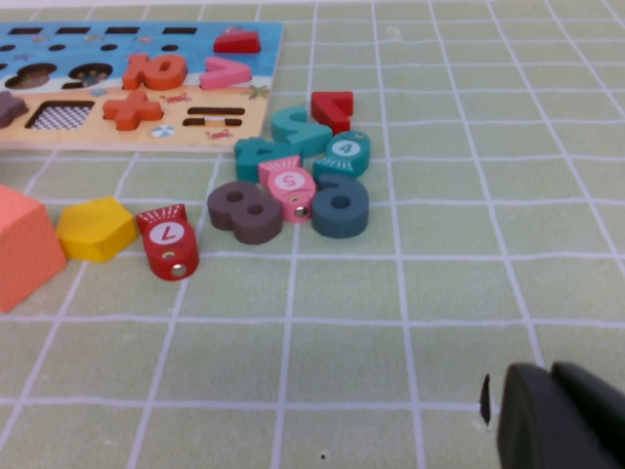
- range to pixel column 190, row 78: 0.43 m
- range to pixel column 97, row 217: 0.30 m
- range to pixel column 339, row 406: 0.24 m
